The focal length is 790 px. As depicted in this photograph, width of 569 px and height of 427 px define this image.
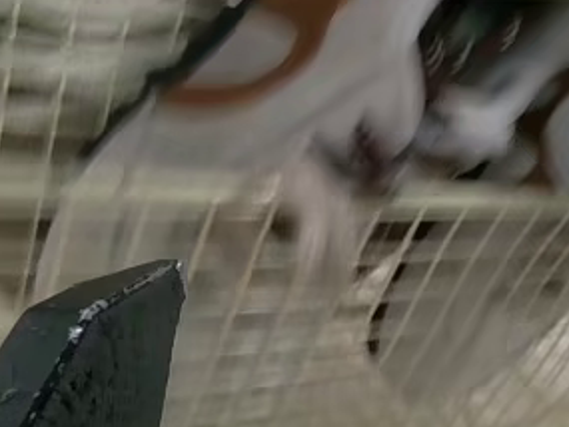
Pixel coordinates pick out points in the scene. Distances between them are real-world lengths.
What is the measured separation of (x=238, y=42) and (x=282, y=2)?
1.2 cm

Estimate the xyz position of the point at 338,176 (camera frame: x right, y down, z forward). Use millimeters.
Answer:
(11, -7, 155)

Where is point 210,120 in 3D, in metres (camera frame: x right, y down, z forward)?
(-0.014, -0.019, 0.162)

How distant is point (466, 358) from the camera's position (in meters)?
0.27

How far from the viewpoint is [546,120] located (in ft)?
0.71

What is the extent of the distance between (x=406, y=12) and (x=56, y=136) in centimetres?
11.2

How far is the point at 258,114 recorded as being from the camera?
0.513 feet

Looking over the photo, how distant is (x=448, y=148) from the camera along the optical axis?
16.7 cm

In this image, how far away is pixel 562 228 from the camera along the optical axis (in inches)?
8.93

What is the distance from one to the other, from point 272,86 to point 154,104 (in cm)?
3.0

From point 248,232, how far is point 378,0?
5.3 cm

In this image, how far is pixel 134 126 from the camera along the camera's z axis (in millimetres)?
174

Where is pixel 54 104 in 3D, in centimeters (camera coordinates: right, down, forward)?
(-5.9, -2.8, 21.4)

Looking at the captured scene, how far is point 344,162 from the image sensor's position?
0.505 ft

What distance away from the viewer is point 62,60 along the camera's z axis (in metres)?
0.21

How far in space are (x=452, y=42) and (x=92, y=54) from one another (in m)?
0.10

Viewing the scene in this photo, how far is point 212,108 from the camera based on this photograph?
163 mm

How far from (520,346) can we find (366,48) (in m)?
0.16
